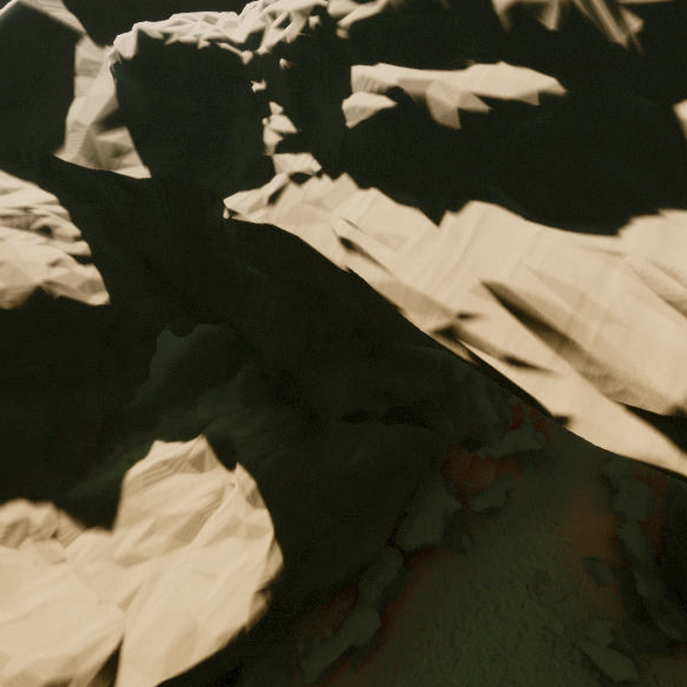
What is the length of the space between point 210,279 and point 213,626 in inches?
509

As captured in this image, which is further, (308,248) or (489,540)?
(489,540)

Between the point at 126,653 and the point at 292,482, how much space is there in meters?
6.11

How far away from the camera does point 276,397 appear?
50.2 feet

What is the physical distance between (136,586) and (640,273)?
48.1 feet

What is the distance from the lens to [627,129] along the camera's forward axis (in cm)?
864

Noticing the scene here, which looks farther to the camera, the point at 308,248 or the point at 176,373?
the point at 176,373

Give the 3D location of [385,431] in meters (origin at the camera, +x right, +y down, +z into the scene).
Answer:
(1.80, 3.76, 16.16)

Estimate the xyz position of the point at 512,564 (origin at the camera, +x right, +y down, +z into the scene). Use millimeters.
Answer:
(7942, 10423, 17887)

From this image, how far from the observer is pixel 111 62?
1418cm

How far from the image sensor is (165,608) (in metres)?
10.5

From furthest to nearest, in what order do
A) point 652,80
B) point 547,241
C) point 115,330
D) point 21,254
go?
point 115,330 > point 21,254 > point 652,80 > point 547,241

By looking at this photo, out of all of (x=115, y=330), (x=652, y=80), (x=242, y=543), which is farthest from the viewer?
(x=115, y=330)

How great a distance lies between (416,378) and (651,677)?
1447cm

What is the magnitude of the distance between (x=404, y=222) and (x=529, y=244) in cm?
310

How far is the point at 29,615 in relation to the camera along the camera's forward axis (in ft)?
31.0

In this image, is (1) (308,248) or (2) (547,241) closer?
(2) (547,241)

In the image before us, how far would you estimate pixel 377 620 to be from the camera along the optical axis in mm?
14327

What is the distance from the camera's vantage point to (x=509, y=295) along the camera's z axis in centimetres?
761

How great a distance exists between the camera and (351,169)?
11.4 meters

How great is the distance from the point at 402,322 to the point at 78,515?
11.3 metres

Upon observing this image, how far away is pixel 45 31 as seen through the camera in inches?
630

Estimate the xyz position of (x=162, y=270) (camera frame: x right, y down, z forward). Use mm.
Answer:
(-8326, -3339, 17040)
